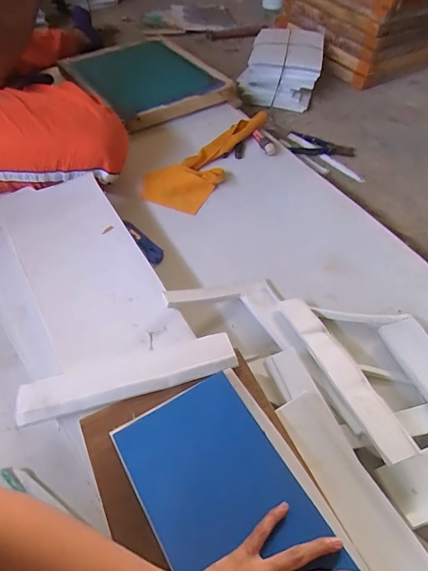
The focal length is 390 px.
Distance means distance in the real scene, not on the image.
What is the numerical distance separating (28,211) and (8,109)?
207mm

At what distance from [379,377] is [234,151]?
632mm

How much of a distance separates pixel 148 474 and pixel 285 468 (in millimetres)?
163

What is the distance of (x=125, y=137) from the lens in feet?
2.642

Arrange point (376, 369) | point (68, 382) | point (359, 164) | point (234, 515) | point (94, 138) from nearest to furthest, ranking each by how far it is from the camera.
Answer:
point (234, 515) < point (68, 382) < point (376, 369) < point (94, 138) < point (359, 164)

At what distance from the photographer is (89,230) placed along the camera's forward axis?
71.5cm

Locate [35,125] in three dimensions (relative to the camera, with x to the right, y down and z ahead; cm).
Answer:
(-35.2, -31.5, 77.1)

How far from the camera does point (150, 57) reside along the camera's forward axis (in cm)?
124.4

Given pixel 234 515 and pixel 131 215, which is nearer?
pixel 234 515

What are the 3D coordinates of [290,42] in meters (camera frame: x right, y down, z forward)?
(0.246, -0.783, 1.260)

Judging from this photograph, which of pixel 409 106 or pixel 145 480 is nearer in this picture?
pixel 145 480

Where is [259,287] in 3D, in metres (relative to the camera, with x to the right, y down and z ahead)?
(0.079, 0.004, 0.682)

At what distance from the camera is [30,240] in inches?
28.12

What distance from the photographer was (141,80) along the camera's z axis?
119.5 centimetres

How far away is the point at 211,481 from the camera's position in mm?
465

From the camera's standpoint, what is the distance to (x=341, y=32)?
1427 millimetres

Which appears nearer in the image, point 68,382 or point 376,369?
point 68,382

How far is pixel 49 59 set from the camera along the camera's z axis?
137.1 cm

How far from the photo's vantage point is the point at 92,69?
3.831ft

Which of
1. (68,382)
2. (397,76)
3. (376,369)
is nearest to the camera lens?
(68,382)

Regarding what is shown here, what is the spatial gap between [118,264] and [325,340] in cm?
35.8

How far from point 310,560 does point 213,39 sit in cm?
184.4

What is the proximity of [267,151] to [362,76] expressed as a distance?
636mm
